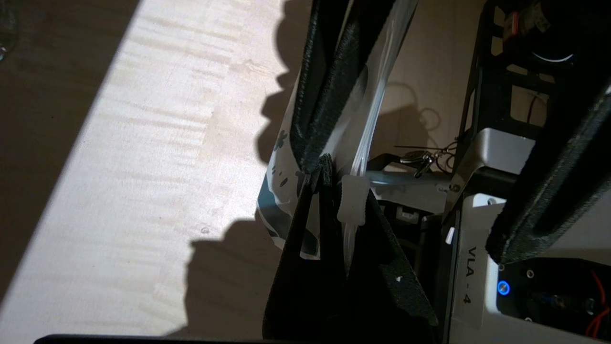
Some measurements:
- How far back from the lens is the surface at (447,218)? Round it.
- The depth is 40 cm.
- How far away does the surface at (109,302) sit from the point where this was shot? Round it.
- The surface at (109,302) sits about 19 cm away.
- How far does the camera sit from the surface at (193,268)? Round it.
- About 20 cm from the camera.
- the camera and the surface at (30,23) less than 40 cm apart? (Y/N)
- Y.
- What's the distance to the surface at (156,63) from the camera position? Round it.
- The depth is 23 cm.
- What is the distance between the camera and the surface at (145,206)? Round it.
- About 20 cm from the camera.
